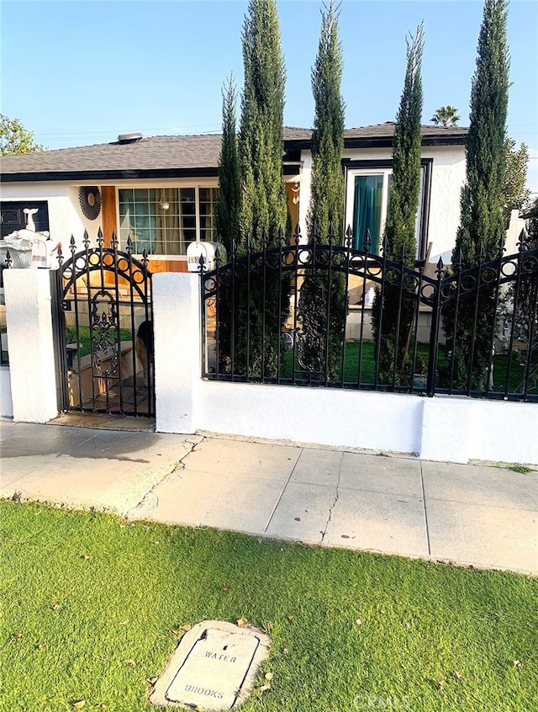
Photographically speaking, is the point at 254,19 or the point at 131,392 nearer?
the point at 254,19

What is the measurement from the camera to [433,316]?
4887mm

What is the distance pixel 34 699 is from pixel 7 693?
0.44 ft

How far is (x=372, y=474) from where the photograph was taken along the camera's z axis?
15.1 feet

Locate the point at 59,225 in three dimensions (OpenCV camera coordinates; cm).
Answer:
(-529, -330, 1288)

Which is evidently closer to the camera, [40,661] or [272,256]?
[40,661]

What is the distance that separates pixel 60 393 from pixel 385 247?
4.07 metres

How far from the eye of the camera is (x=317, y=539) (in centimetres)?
348

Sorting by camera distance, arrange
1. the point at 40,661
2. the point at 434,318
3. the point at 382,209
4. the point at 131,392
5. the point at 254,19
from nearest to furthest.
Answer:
1. the point at 40,661
2. the point at 434,318
3. the point at 254,19
4. the point at 131,392
5. the point at 382,209

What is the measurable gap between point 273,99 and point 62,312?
11.5 ft

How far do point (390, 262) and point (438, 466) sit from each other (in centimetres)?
199

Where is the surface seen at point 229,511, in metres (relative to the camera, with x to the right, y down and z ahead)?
(-0.30, 1.17, 3.86)

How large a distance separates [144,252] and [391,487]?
3315 millimetres

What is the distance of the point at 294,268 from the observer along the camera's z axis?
509 cm

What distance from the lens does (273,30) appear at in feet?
19.4

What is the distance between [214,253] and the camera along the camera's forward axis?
6465 mm

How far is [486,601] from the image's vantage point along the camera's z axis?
9.42 ft

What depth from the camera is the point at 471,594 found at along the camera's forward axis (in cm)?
293

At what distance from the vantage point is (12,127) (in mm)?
27672

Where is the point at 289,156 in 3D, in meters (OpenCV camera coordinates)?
(0.43, -4.16, 10.64)

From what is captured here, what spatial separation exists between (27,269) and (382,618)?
5046 mm

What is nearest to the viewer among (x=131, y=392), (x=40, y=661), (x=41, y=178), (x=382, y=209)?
(x=40, y=661)

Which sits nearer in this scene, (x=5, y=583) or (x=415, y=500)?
(x=5, y=583)
